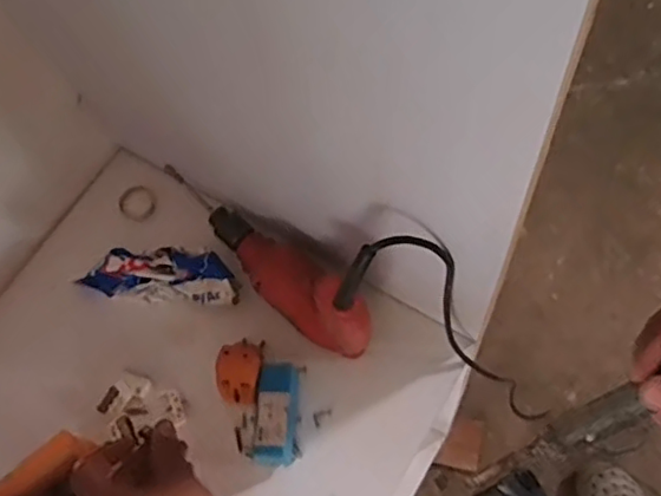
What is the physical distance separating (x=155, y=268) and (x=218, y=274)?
66mm

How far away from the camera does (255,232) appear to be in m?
0.73

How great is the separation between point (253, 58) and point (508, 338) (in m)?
1.03

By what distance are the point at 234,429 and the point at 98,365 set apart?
158 millimetres

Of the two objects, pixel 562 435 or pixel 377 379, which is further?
pixel 377 379

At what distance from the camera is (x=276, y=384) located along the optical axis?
2.180 ft

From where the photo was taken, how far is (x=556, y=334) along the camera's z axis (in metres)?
1.52

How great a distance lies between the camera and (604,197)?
1.62 m

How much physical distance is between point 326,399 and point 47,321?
0.31 m

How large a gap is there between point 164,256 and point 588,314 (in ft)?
3.71

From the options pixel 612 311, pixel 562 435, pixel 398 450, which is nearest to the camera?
pixel 562 435

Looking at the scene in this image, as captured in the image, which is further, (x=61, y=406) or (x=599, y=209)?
(x=599, y=209)

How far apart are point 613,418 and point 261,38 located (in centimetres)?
45.2

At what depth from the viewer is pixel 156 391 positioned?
2.291 ft

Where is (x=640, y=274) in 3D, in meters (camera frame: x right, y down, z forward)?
(0.727, 0.062, 1.577)

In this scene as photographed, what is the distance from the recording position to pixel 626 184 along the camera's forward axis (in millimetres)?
1618

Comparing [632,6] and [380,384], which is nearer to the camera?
[380,384]

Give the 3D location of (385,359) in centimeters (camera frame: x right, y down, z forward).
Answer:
(5.6, 11.4, 69.5)

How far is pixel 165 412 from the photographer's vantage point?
0.69 m

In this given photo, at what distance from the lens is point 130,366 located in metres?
0.71

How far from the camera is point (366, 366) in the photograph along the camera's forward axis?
69.5 centimetres

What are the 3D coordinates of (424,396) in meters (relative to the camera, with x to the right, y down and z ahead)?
(0.094, 0.148, 0.679)

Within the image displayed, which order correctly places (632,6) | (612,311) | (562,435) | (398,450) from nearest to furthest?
(562,435) < (398,450) < (612,311) < (632,6)
